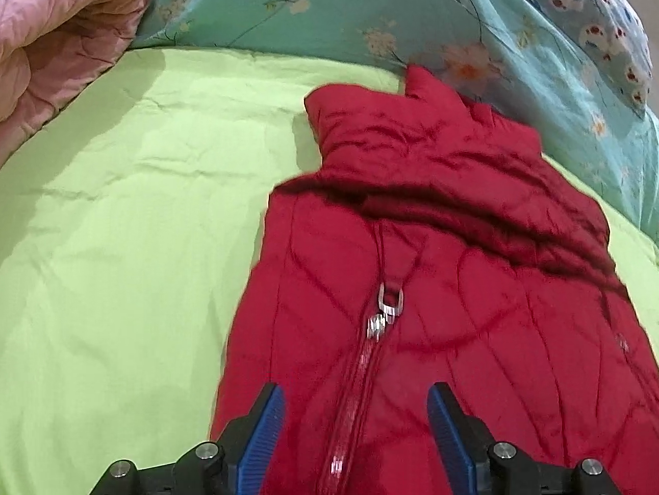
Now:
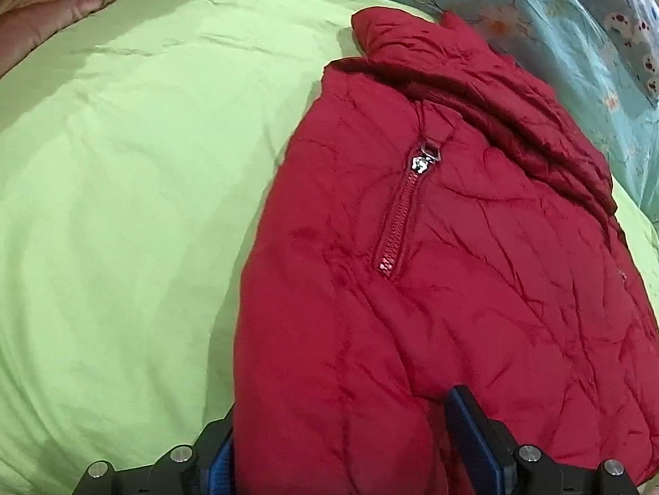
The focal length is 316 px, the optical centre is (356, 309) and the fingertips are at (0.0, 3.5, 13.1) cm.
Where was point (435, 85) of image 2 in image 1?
[395, 194]
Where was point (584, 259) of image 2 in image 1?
[575, 360]
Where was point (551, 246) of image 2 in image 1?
[535, 367]
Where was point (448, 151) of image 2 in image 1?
[412, 286]
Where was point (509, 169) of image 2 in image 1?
[489, 275]
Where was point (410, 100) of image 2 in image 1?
[367, 221]
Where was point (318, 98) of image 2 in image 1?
[261, 250]
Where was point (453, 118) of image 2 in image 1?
[417, 238]
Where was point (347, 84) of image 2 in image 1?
[290, 225]
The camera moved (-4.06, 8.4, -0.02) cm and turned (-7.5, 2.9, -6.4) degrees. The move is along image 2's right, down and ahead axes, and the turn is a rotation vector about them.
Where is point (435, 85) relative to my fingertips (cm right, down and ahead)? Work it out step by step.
Same point in image 1: (395, 194)
Lens distortion: too large to triangulate
Depth by eye ~ 22.6 cm
Right of the camera ~ 7.2 cm
Down from the camera ~ -20.3 cm
Offset = (right, down, depth) - fingertips = (7.2, -20.3, 22.6) - (0.0, 3.5, 13.1) = (7.2, -23.8, 9.5) cm
Between the fingers? no
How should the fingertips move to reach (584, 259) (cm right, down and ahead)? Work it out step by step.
Same point in image 1: (575, 360)
Lens distortion: too large to triangulate
Depth by eye ~ 24.2 cm
Right of the camera ~ 21.9 cm
Down from the camera ~ -4.8 cm
Offset = (right, down, depth) - fingertips = (21.9, -4.8, 24.2) - (0.0, 3.5, 13.1) = (21.9, -8.3, 11.1) cm
Between the fingers? no
